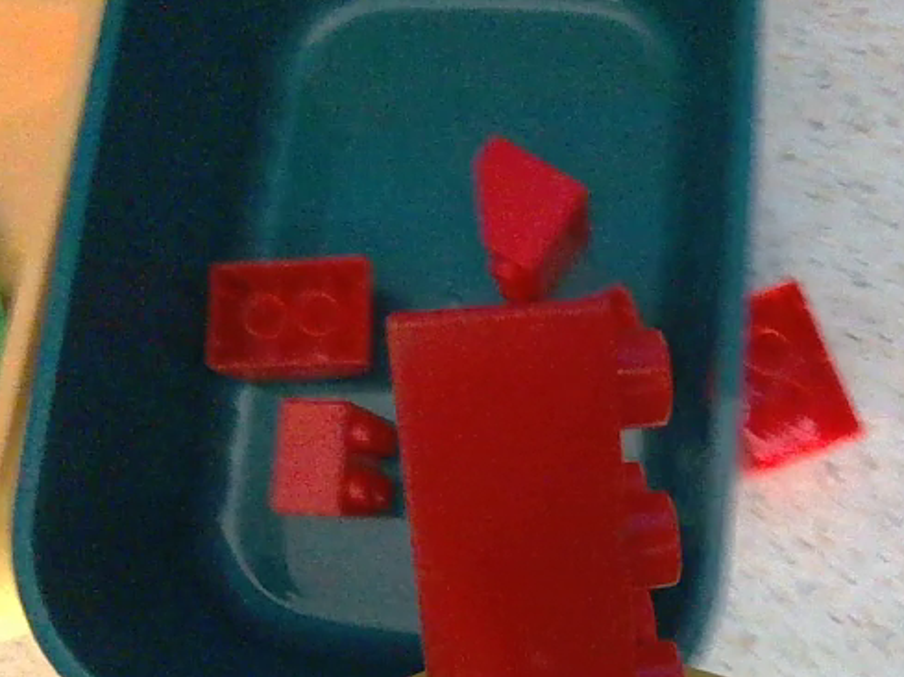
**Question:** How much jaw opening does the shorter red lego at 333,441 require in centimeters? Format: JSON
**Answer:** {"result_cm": 2.7}

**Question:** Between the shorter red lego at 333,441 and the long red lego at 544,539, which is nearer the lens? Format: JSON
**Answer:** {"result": "long red lego"}

